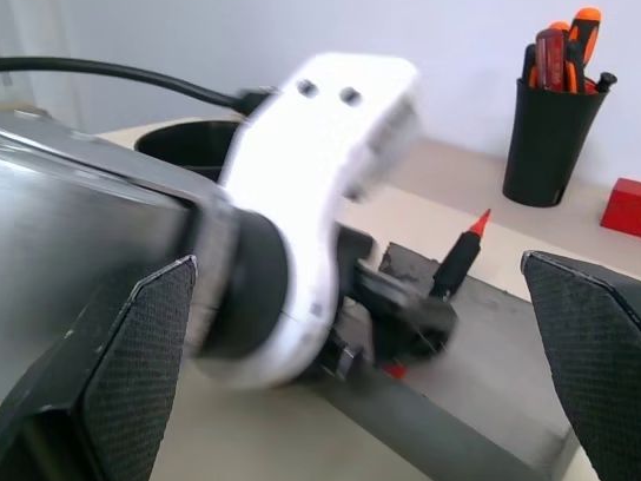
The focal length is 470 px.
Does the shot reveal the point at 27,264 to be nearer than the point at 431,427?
Yes

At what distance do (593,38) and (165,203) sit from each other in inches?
18.96

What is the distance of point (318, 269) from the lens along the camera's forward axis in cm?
13.4

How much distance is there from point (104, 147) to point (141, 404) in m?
0.06

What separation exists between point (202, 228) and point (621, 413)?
0.08 meters

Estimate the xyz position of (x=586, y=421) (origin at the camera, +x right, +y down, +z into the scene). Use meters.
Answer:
(0.045, 0.030, 0.078)

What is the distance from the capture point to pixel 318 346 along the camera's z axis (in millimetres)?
140

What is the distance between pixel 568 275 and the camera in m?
0.08

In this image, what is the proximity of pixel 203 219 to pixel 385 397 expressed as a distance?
0.457 ft

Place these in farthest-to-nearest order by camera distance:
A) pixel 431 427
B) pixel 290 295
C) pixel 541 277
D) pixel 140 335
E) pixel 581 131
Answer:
pixel 581 131 → pixel 431 427 → pixel 290 295 → pixel 541 277 → pixel 140 335

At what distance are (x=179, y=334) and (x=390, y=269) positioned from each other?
223 millimetres

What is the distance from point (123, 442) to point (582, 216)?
499 millimetres

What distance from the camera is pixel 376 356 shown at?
19.7cm

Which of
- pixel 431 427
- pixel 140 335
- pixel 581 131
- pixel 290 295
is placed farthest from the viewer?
pixel 581 131

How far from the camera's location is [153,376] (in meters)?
0.07

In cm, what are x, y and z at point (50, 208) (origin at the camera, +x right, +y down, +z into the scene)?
(-4.8, -0.6, 8.2)

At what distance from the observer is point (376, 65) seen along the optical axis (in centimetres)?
15.7

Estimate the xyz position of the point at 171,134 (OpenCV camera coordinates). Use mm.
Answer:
(-86, -61, 266)

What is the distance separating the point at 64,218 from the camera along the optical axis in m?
0.08

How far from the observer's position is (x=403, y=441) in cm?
20.8

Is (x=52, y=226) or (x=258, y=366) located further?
(x=258, y=366)

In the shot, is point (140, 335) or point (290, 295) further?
point (290, 295)

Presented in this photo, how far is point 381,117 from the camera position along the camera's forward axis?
146 millimetres
